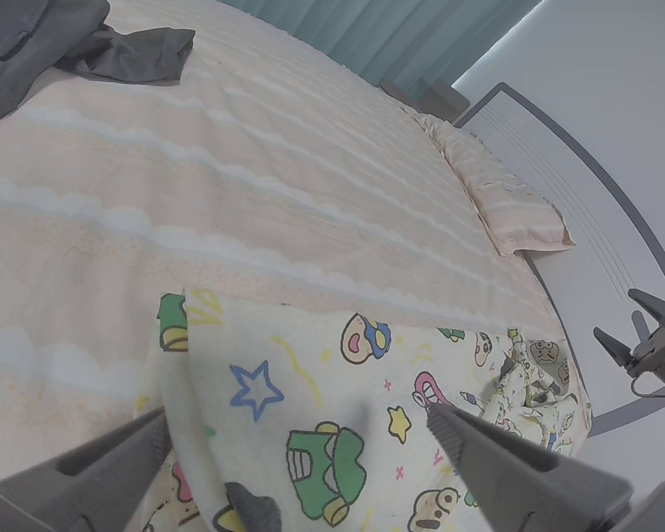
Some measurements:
Depth check: which is nearer the camera, the spot at (368,305) or the spot at (202,80)?

spot at (368,305)

Depth check: which is nearer the camera, the spot at (374,377) or the spot at (194,127)?

spot at (374,377)

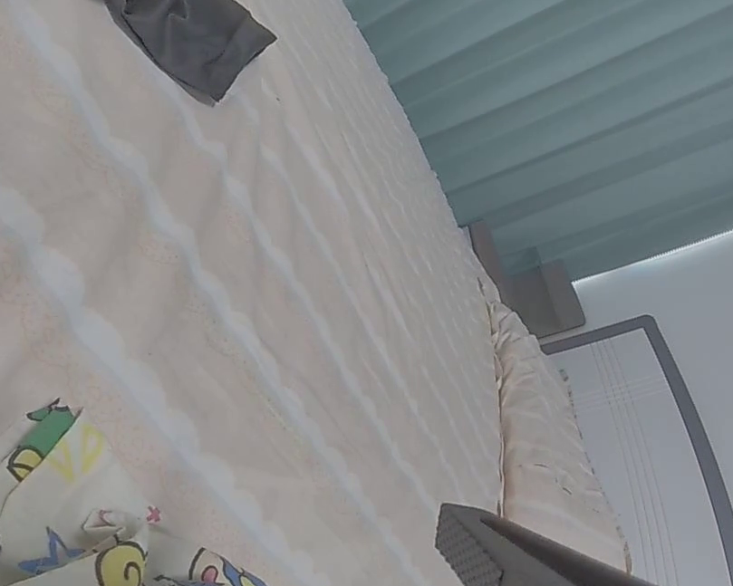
Depth check: which is nearer the camera, the spot at (551,329) or the spot at (399,471)?

spot at (399,471)

Depth check: which is nearer the camera, the spot at (357,243) or the spot at (570,46)?

spot at (357,243)

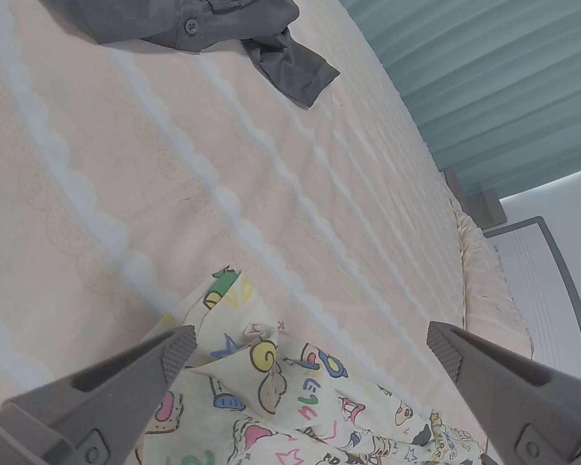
Depth check: which is nearer the camera, the spot at (225,376) or the spot at (309,357)?

spot at (225,376)

Depth check: which is nearer the camera, the spot at (252,23) or the spot at (222,266)?

spot at (222,266)

